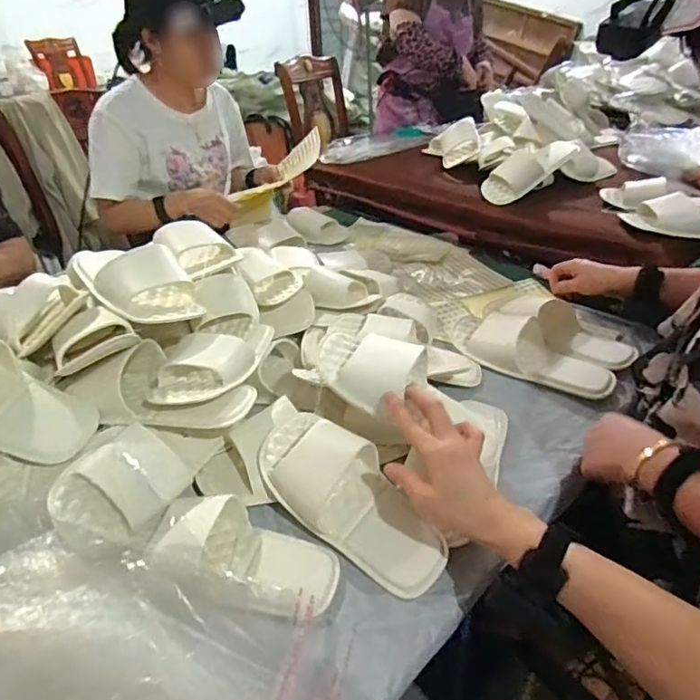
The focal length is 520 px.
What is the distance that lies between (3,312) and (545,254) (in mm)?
886

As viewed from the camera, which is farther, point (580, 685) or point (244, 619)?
point (580, 685)

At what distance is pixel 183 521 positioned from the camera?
514 mm

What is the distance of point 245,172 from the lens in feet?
4.50

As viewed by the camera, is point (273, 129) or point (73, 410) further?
point (273, 129)

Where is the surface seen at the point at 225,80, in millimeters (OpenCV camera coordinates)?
(-612, -1341, 2576)

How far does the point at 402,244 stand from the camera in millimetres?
1097

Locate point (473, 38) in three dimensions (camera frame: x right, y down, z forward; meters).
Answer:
(0.373, -0.942, 1.539)

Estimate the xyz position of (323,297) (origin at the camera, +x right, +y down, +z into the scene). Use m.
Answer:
(-0.040, -0.083, 0.814)

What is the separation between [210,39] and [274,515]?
3.005ft

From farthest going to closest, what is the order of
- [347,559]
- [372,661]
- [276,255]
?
1. [276,255]
2. [347,559]
3. [372,661]

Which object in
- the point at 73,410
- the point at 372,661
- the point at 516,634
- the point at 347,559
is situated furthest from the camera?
the point at 516,634

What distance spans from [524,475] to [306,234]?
2.313 feet

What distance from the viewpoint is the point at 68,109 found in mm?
1356

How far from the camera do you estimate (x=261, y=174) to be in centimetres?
132.2

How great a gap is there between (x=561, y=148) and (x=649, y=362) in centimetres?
62.4

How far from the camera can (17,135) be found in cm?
125.8

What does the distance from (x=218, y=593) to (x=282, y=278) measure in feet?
1.64

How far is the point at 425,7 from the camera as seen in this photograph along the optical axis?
4.656 feet

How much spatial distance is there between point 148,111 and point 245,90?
5.201ft

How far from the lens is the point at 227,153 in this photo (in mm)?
1271

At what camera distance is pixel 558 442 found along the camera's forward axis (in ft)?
2.12

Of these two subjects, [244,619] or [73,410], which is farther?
[73,410]
